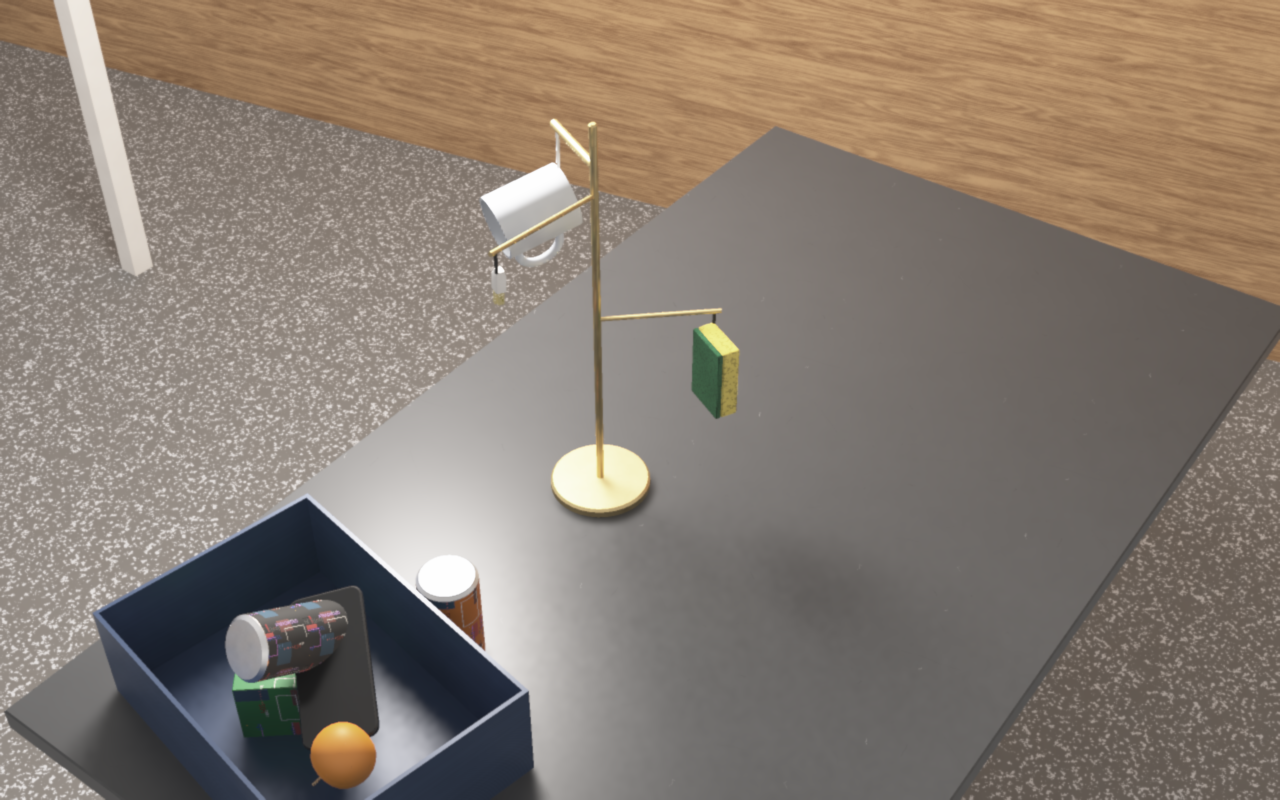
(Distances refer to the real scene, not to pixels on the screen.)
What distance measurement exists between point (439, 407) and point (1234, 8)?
191.6cm

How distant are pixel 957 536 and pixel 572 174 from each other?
235.6 cm

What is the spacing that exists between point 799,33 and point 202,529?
166.8 centimetres

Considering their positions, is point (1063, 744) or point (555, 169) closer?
point (555, 169)

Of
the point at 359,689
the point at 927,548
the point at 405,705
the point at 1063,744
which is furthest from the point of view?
the point at 1063,744

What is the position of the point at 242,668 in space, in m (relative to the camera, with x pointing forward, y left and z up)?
(1.521, 0.382, -0.258)

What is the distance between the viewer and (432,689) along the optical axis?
168.3 cm

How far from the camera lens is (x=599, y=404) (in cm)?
184.5

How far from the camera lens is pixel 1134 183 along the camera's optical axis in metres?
3.388

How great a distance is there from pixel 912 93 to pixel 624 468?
1.836 m

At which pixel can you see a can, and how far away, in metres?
(284, 639), 1.516 metres

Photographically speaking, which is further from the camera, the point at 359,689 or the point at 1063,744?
the point at 1063,744

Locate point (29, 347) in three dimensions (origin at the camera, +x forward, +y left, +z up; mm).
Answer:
(3533, 1362, 117)

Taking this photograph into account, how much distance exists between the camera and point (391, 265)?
12.392 feet

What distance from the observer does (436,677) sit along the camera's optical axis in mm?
1689

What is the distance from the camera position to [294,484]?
3.189 metres

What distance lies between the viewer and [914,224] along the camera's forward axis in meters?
2.371

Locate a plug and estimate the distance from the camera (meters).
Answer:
[499,286], 1.557 meters

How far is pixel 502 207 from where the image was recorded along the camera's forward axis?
5.616ft
